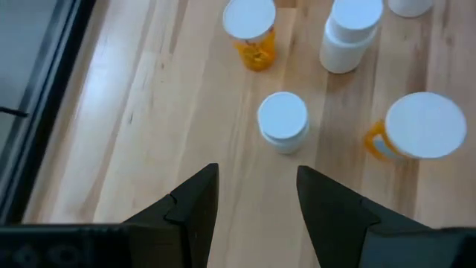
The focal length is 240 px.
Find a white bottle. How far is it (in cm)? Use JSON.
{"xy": [355, 15], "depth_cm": 17.7}
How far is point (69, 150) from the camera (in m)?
0.295
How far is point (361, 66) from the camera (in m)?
0.239
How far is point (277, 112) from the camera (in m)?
0.177
